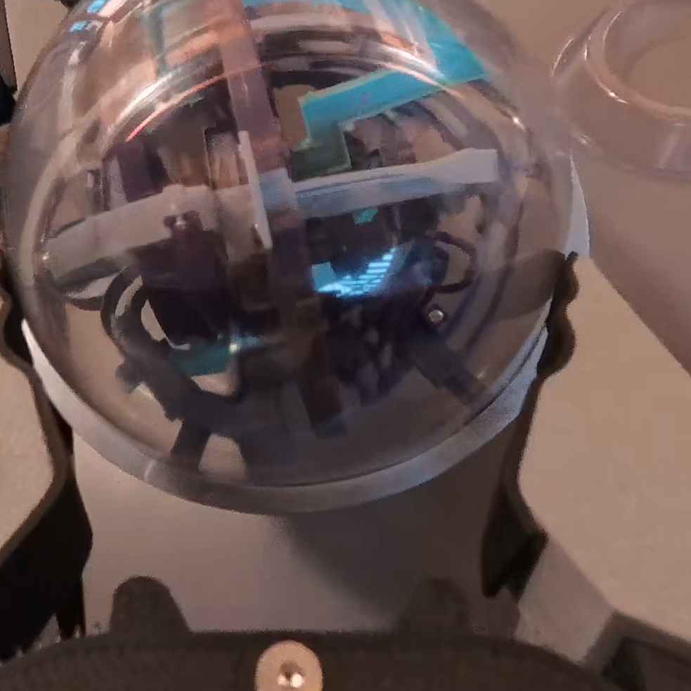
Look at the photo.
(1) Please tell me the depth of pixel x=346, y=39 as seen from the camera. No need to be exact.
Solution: 12 cm
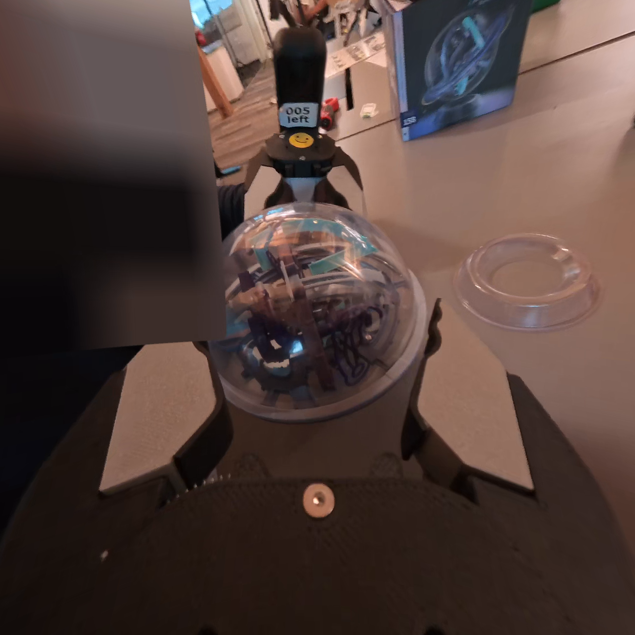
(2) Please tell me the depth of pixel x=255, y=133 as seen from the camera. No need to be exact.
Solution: 345 cm
